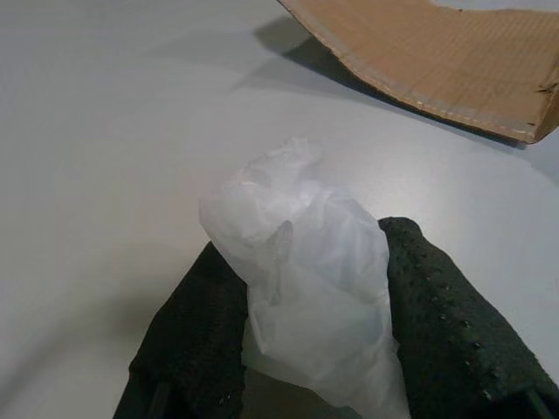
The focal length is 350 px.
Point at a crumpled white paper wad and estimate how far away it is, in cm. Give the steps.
Pixel: (301, 279)
Edge pixels: (248, 312), (386, 268)
Span in pixels = √((386 - 248)² + (312 - 268)²) = 145 px
Physical span ≈ 2.9 cm
Distance = focal length · physical span / span in pixels = 350 · 2.9 / 145 = 7.0 cm
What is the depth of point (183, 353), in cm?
5.7
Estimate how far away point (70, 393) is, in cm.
10.6
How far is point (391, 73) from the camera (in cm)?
19.8
